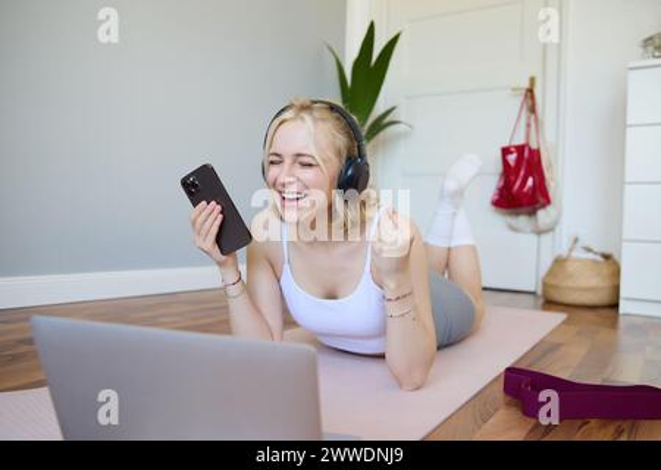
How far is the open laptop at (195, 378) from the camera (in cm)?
55.9
